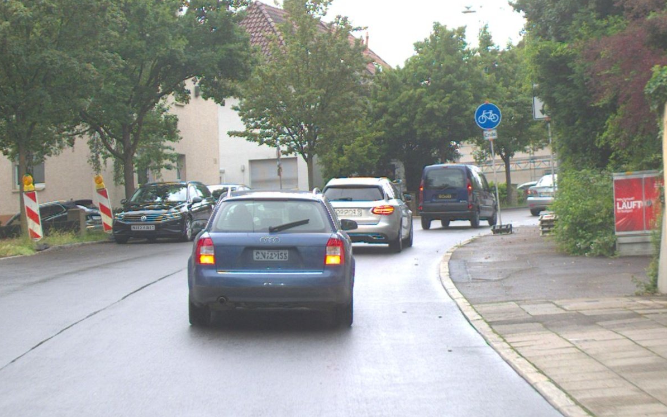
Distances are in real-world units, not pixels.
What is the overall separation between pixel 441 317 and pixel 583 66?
1417cm

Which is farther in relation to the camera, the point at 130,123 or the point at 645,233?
the point at 130,123

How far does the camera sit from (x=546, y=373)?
15.0 m

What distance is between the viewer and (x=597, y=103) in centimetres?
3364

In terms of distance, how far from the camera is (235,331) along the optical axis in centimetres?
1914

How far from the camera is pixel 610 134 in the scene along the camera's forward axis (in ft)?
110

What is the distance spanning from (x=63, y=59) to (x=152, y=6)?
21.6 ft

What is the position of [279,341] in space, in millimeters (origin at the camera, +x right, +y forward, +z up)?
(-505, 17959, -1238)

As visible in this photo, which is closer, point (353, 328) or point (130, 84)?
point (353, 328)

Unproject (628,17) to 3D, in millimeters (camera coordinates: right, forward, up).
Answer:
(5328, 34657, 3430)

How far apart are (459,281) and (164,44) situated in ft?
84.7

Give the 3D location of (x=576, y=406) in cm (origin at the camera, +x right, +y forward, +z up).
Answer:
(165, 1299, -133)

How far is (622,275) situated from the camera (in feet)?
86.0

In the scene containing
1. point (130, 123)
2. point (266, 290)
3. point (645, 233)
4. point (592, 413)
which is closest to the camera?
point (592, 413)

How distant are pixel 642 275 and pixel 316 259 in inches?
337

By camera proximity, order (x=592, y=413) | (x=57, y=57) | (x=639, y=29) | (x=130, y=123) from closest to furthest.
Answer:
1. (x=592, y=413)
2. (x=639, y=29)
3. (x=57, y=57)
4. (x=130, y=123)

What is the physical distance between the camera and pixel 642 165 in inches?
1257

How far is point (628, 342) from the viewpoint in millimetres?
16734

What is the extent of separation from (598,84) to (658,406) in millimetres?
21228

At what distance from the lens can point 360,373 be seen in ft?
50.5

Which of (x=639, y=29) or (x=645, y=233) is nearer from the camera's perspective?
(x=645, y=233)

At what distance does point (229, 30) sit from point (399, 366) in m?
36.7

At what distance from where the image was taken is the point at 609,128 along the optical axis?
110ft
